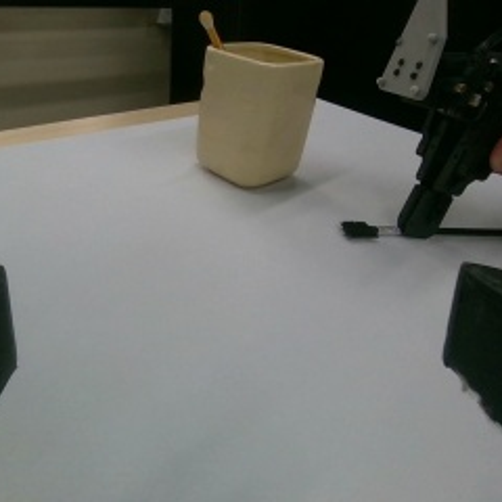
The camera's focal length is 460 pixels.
Is the cup's width bigger than 20cm? Reply YES or NO. NO
If you measured straight from the cup at [258, 111] to the brush at [360, 229] with a ruler, what would you get? Answer in cm. Just the number. 12.6
Distance of the brush from the lens? Answer in cm. Just the number. 36.5
